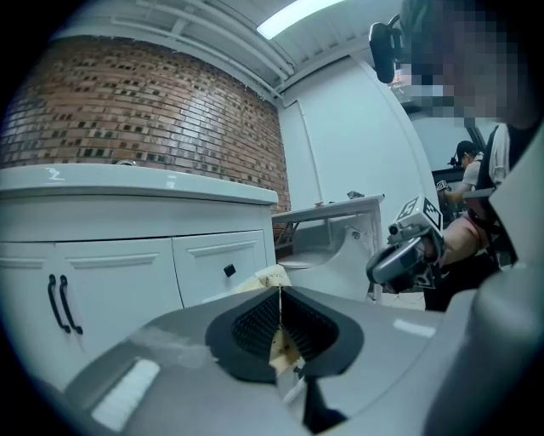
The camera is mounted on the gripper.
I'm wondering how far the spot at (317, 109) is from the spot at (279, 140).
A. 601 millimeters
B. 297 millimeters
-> A.
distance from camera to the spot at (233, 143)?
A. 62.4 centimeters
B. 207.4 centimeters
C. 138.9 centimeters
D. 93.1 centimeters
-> D.
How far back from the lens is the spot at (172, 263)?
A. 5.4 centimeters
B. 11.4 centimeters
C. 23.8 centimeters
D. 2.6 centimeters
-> C.
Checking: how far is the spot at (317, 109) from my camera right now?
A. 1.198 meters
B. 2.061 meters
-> A.
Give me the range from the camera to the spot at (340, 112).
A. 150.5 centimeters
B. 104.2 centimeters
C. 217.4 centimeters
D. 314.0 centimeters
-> B.
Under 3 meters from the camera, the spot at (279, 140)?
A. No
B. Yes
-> B.
